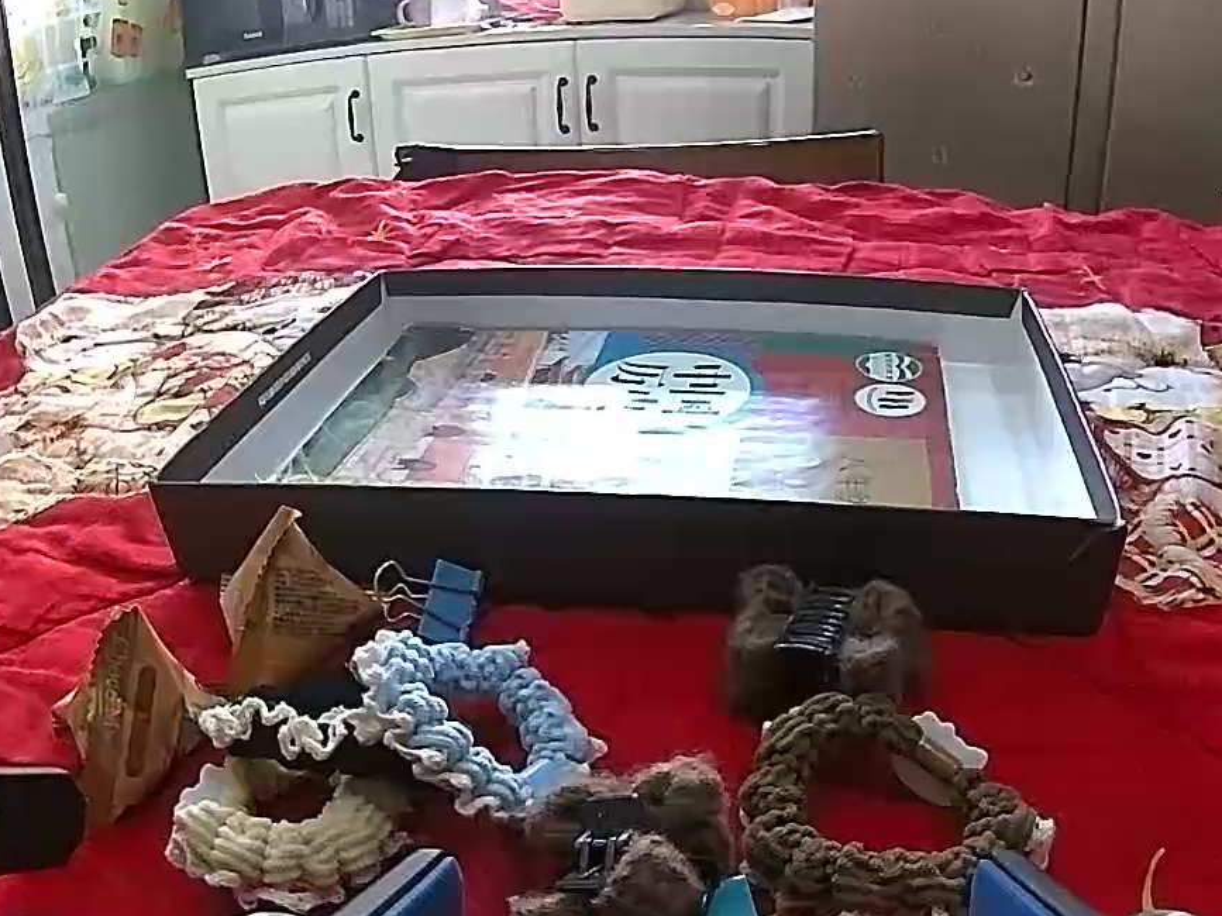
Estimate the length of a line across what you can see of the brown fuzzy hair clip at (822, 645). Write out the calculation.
Physical span ~ 5.6 cm
Edges: (727, 641), (930, 651)
Span in pixels = sqrt((930 - 727)**2 + (651 - 641)**2) = 203 px
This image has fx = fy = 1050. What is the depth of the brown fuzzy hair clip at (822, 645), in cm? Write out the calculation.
Distance from the camera = focal length * physical span / span in pixels = 1050 * 5.6 / 203 = 29.0 cm
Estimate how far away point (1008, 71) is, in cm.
136.6
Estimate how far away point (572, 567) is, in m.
0.326
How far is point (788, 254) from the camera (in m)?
0.616
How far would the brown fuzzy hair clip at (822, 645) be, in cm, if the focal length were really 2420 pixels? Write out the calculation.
Distance from the camera = focal length * physical span / span in pixels = 2420 * 5.6 / 203 = 66.8 cm
